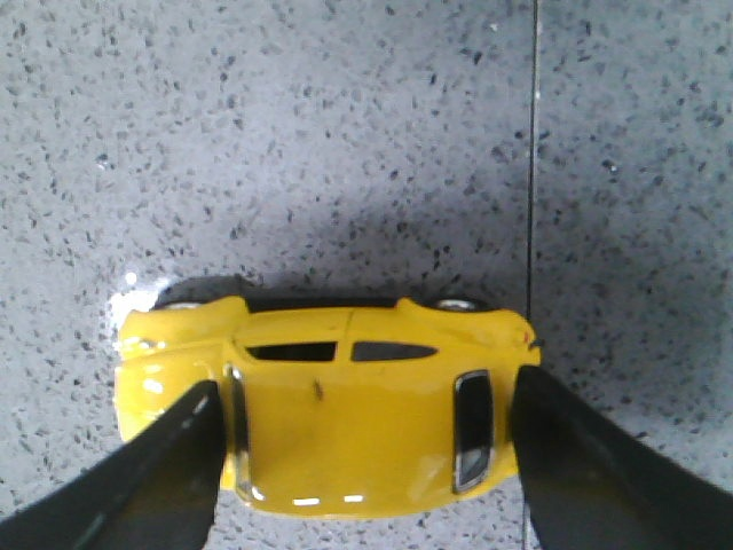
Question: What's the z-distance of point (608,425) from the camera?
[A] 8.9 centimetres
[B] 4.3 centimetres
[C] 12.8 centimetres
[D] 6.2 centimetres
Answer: A

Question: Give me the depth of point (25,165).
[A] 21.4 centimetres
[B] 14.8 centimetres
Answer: B

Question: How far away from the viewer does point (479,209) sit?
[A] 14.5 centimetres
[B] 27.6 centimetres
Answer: A

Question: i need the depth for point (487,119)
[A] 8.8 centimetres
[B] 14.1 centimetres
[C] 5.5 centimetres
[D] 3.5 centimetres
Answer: B

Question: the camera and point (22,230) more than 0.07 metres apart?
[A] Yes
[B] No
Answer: A

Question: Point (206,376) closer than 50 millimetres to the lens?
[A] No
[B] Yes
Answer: A

